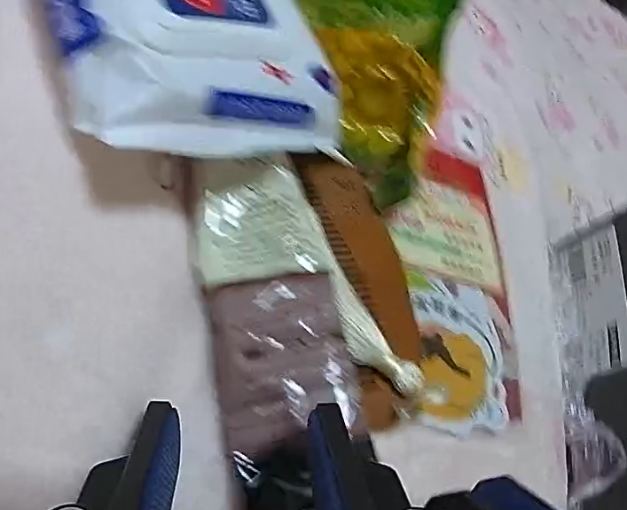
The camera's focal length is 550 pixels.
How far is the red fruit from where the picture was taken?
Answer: I can't spot any red fruit.
